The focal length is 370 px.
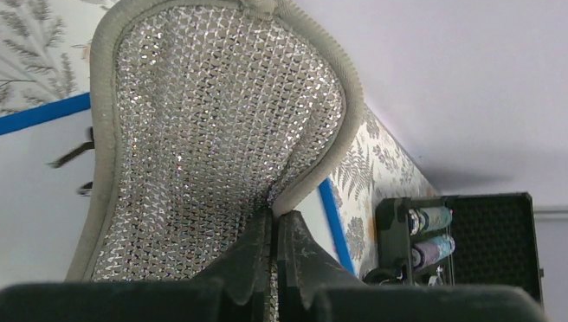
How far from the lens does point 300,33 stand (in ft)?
0.391

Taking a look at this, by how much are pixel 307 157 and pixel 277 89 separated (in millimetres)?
26

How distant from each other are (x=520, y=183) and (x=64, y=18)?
0.878m

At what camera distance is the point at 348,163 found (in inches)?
20.66

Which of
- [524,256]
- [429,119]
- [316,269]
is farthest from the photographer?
[524,256]

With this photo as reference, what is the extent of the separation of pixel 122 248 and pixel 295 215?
65 millimetres

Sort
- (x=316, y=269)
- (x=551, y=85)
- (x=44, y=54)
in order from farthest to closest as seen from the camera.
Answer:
(x=551, y=85)
(x=44, y=54)
(x=316, y=269)

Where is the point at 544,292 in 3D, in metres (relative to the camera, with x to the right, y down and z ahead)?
(0.617, 0.311, 0.861)

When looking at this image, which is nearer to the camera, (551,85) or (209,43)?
(209,43)

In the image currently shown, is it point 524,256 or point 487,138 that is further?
point 524,256

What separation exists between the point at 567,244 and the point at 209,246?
3.373 feet

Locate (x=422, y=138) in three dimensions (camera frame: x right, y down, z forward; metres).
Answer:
(0.259, -0.043, 0.698)

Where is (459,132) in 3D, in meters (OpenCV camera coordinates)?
(0.309, -0.051, 0.653)

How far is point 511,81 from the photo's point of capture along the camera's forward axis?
1.674 ft

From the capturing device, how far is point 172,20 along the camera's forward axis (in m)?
0.116

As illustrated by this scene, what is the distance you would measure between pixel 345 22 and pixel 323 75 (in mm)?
376

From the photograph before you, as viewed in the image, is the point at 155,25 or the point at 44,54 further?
the point at 44,54

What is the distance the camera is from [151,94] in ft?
0.403

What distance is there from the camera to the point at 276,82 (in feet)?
0.403

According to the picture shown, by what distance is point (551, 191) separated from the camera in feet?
2.694

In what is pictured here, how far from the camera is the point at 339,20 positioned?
0.463 m

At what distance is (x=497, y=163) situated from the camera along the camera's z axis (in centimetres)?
73.8
